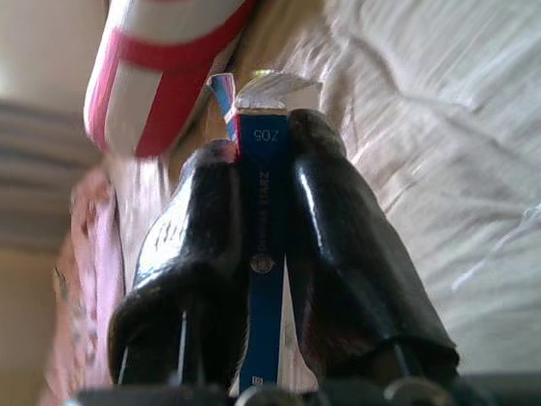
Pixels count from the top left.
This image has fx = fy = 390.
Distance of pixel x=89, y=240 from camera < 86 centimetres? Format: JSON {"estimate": false}
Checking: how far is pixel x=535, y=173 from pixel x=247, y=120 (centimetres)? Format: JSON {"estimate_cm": 20.0}
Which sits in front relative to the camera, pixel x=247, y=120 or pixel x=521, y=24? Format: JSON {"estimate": "pixel x=247, y=120"}
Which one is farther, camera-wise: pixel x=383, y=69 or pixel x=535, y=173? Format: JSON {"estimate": "pixel x=383, y=69"}
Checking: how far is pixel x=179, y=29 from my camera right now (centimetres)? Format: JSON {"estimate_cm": 54.9}
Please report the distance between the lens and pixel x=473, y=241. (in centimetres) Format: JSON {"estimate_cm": 23.2}
